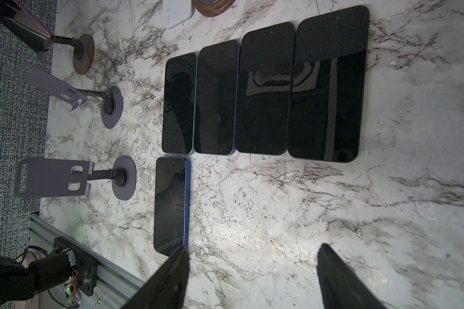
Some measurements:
Quick one: lateral offset from the jaws to the grey phone stand at (x=47, y=177)? (in mm) left 307 mm
Forward distance along the approach axis, fingertips to the grey phone stand at (x=47, y=177)? (in mm) roughly 172 mm
